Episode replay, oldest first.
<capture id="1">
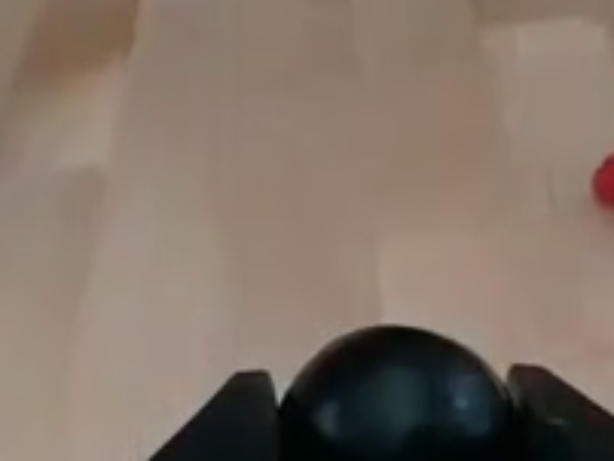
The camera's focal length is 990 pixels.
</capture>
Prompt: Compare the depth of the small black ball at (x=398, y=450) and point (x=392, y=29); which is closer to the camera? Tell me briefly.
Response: The closer one is the small black ball at (x=398, y=450).

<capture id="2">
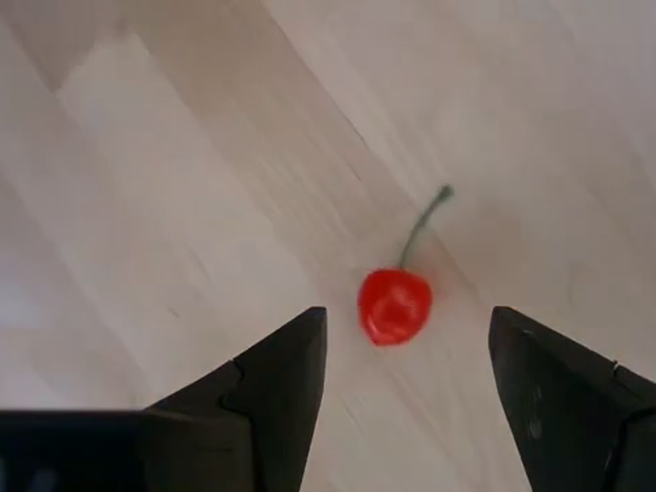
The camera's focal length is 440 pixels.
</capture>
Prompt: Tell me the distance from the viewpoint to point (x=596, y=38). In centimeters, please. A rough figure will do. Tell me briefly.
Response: Depth: 12 centimetres.

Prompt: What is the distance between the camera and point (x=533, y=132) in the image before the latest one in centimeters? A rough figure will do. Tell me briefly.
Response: Maybe 34 centimetres.

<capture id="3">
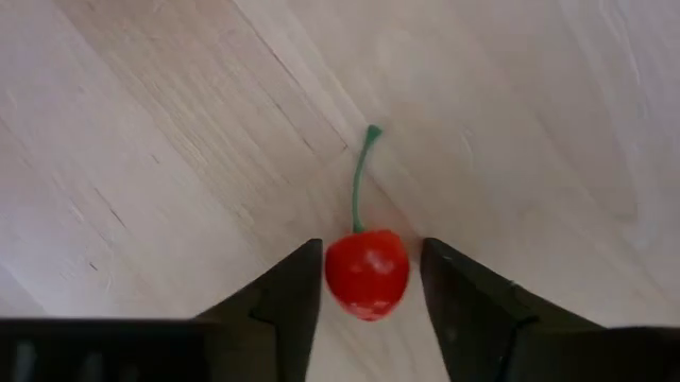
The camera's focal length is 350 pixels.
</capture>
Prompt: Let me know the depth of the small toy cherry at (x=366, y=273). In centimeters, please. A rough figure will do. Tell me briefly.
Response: 8 centimetres from the camera.

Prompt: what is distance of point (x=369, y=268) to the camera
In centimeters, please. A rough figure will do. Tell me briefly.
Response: I'd estimate 8 centimetres.

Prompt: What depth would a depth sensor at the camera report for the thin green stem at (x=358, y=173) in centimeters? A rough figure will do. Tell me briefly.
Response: 9 centimetres or so.

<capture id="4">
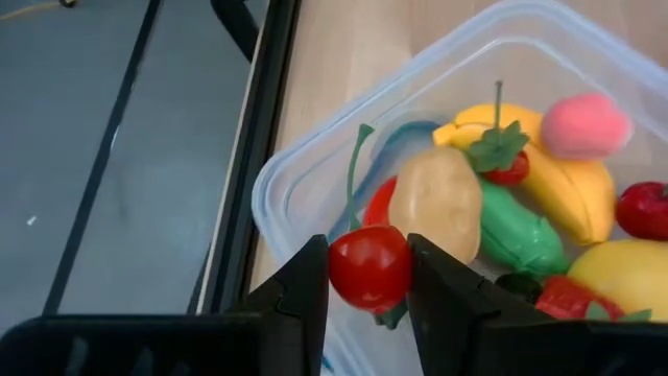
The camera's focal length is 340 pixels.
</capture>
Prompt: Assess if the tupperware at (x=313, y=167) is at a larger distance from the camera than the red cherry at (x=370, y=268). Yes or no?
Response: Yes.

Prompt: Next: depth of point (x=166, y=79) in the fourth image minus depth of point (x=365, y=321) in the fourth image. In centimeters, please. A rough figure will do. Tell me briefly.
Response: About 135 centimetres further away.

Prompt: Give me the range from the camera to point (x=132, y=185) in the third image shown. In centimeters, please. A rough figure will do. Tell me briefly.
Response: About 11 centimetres.

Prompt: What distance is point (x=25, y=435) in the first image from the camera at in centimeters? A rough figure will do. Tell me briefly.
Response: That's 27 centimetres.

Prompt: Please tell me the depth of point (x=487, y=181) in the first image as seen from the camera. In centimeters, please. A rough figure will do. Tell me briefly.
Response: About 32 centimetres.

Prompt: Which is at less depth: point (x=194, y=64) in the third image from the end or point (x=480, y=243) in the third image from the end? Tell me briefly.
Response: Point (x=480, y=243) in the third image from the end.

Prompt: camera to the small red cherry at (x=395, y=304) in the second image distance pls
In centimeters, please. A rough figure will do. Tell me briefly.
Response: Roughly 13 centimetres.

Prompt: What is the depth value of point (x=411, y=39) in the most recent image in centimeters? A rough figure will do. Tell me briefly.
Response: Somewhere near 26 centimetres.

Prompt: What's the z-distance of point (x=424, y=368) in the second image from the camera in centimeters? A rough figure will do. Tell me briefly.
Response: Maybe 15 centimetres.

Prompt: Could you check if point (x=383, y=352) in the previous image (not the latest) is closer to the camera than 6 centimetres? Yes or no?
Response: No.

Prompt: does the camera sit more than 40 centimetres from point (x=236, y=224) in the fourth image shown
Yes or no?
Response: No.

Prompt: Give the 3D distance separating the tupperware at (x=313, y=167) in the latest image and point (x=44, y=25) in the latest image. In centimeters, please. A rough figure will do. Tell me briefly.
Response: Roughly 265 centimetres in a straight line.

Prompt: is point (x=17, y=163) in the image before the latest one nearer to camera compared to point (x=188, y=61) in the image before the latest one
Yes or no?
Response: No.

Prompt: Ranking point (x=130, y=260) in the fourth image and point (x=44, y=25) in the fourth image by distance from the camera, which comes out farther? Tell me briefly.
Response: The farther one is point (x=44, y=25) in the fourth image.

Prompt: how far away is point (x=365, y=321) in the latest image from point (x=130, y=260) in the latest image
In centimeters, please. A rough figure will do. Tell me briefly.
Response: It's about 134 centimetres.

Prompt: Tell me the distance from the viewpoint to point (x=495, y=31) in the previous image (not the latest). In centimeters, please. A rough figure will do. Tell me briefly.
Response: The camera is 8 centimetres from point (x=495, y=31) in the previous image (not the latest).

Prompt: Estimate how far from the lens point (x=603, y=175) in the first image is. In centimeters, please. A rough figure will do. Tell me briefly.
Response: Point (x=603, y=175) in the first image sits about 30 centimetres away.

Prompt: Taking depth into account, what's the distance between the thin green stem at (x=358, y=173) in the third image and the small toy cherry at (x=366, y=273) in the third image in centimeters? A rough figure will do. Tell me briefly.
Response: Approximately 3 centimetres.

